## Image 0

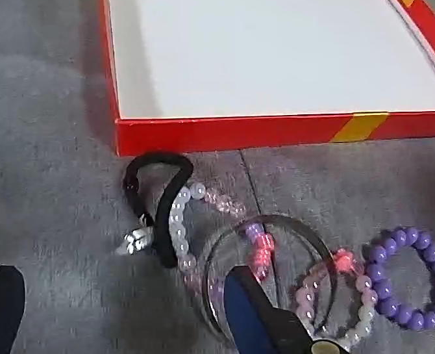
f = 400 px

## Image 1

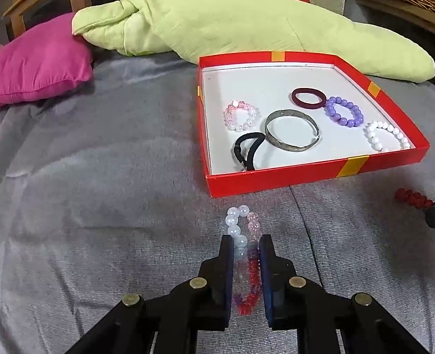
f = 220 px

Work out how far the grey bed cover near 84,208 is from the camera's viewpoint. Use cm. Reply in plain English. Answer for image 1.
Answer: About 19.4 cm from the camera.
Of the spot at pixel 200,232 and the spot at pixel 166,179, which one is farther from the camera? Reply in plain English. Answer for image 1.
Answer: I think the spot at pixel 166,179.
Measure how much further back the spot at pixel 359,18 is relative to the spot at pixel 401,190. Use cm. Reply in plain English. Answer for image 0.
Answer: By about 9.1 cm.
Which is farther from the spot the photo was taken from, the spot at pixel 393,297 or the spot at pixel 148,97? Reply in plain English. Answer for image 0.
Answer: the spot at pixel 148,97
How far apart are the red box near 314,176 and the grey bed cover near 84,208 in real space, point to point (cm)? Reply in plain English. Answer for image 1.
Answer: approx 22.9 cm
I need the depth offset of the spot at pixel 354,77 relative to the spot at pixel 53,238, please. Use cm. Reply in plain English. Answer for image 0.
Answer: The spot at pixel 354,77 is 10.6 cm farther back.
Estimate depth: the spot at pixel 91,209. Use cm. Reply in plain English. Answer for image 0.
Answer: 17.1 cm.
